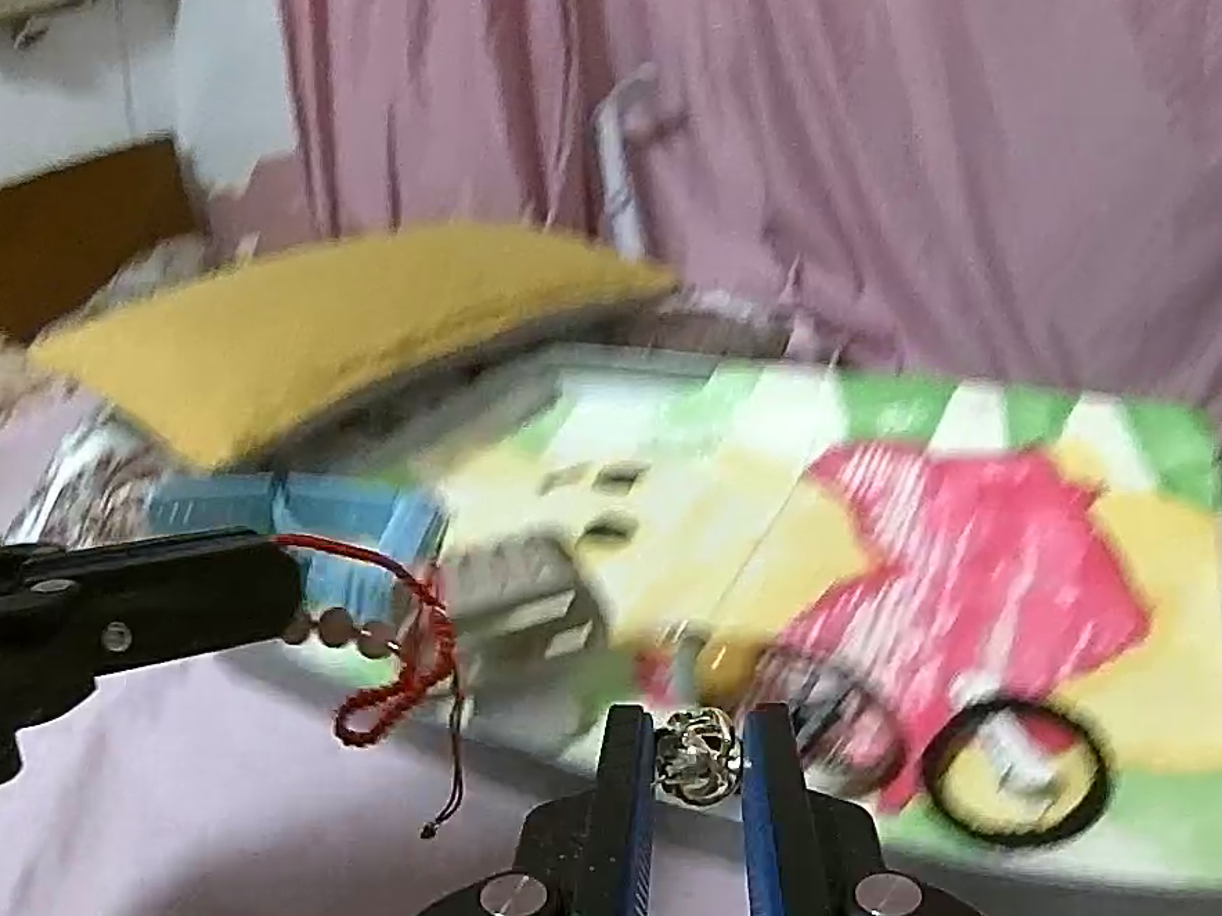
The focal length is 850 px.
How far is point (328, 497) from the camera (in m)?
0.290
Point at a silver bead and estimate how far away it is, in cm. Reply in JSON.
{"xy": [700, 763], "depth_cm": 12.1}
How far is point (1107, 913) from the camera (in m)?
0.153
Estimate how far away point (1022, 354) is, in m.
1.238
